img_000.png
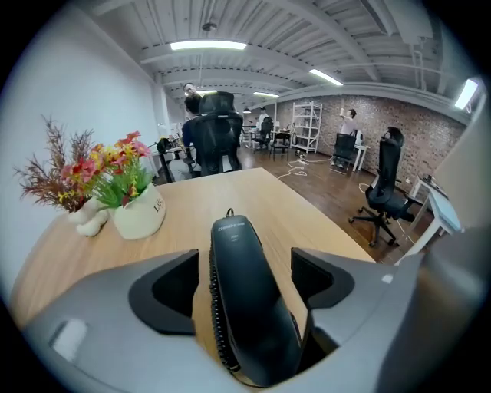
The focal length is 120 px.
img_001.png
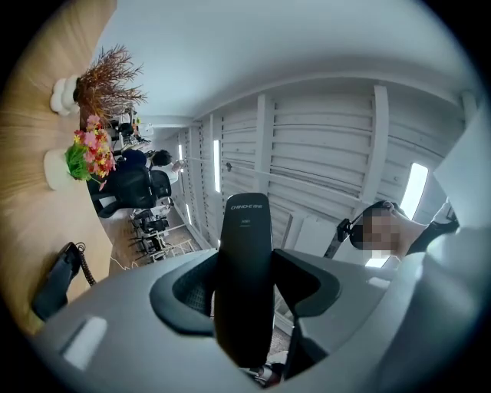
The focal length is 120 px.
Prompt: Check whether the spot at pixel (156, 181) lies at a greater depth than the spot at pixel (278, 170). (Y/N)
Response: N.

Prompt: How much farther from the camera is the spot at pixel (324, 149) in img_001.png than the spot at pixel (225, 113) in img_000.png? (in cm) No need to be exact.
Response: 60 cm.

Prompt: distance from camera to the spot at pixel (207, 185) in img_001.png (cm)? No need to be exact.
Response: About 453 cm.

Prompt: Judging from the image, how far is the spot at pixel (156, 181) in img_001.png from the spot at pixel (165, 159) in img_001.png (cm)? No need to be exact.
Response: About 43 cm.

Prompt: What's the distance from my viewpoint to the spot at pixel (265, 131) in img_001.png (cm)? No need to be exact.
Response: About 184 cm.

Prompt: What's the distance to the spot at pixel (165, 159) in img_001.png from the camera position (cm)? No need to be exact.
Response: About 122 cm.

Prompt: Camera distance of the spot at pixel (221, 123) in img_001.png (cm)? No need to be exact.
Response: About 300 cm.

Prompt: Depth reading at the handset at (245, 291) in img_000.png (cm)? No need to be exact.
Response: About 8 cm.

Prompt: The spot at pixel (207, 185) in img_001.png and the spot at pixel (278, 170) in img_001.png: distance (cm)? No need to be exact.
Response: About 319 cm.

